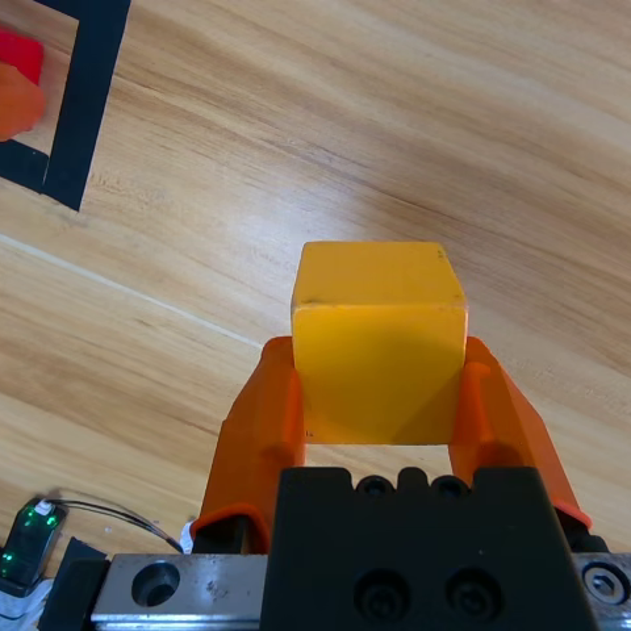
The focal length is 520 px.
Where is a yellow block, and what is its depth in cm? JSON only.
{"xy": [377, 308], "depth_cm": 11.8}
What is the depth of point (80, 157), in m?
0.245
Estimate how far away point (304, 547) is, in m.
0.070
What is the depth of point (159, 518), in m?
0.312
